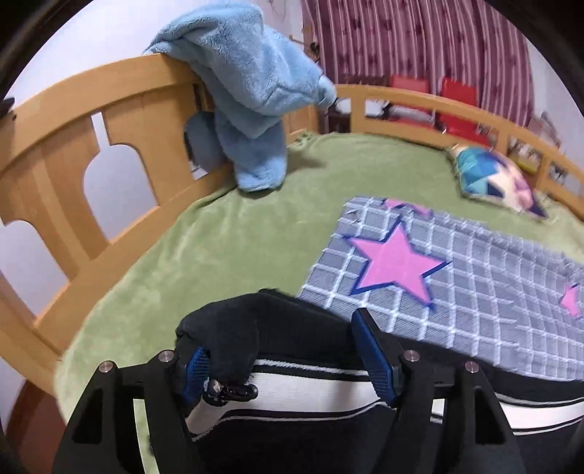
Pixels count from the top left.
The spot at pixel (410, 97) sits 62 cm from the camera.
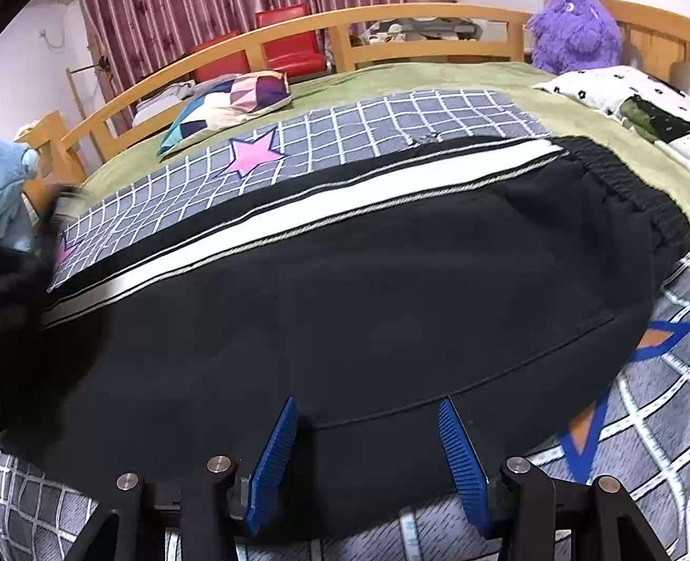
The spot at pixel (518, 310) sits 15 cm from the camera.
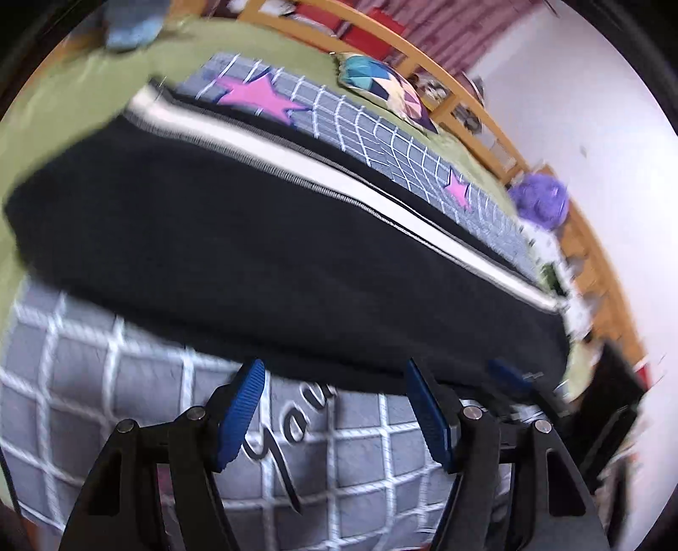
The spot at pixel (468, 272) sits 32 cm from the camera.
